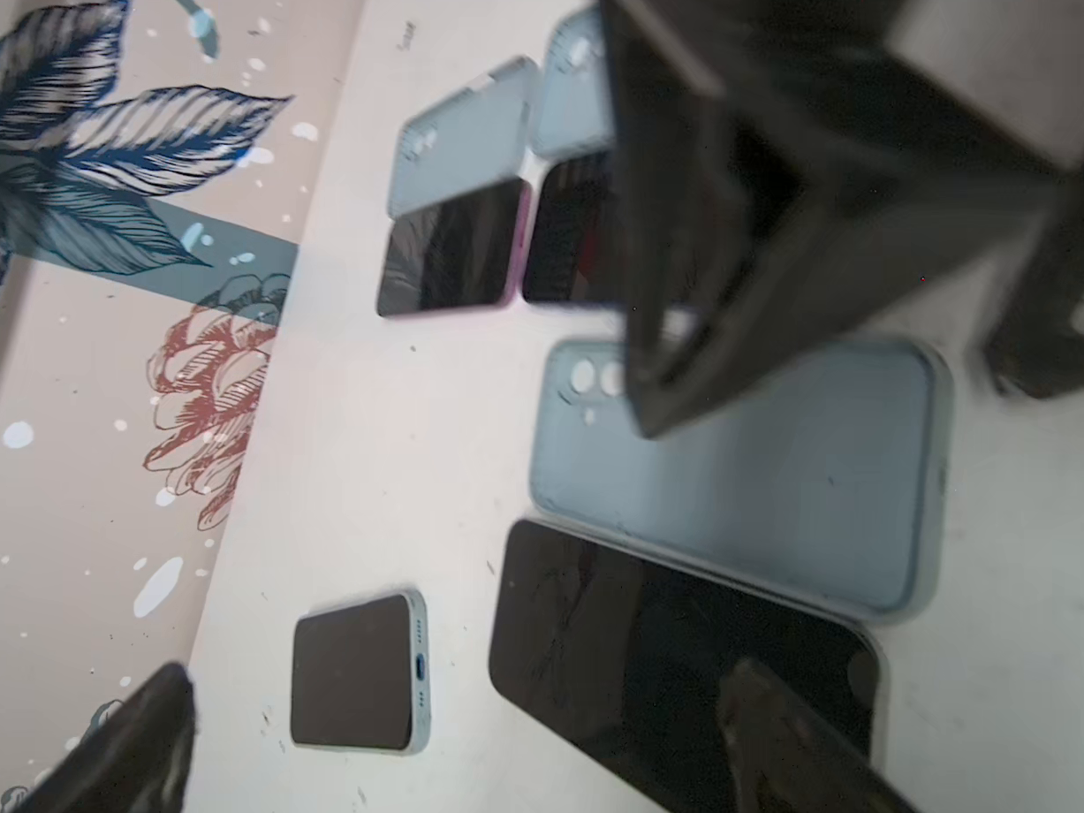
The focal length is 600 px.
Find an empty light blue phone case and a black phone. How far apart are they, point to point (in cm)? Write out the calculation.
Empty light blue phone case: pixel (757, 465), depth ≈ 20.1 cm
Black phone: pixel (664, 660), depth ≈ 20.4 cm
Difference across the image ≈ 7.0 cm
Depth difference = 20.4 - 20.1 = 0.3 cm
Distance = √(difference across the image² + depth difference²) = √(7.0² + 0.3²) = 7.0 cm
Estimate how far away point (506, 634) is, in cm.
26.1
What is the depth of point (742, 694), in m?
0.09
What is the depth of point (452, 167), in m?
0.41
